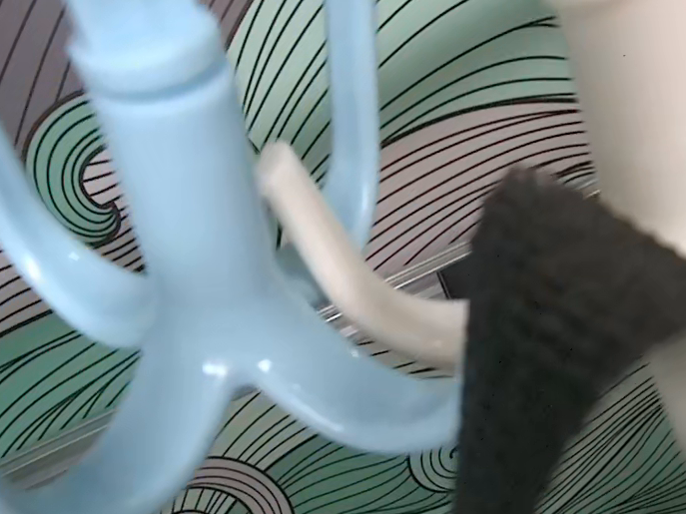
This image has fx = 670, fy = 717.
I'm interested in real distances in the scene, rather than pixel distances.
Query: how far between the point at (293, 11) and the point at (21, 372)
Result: 35.4 centimeters
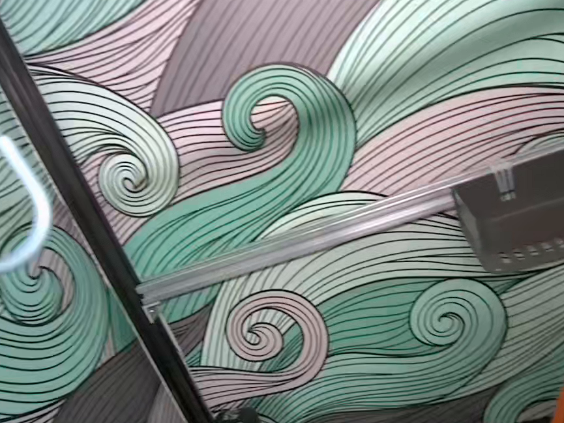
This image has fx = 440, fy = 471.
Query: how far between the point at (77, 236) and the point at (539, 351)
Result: 70.3 centimeters
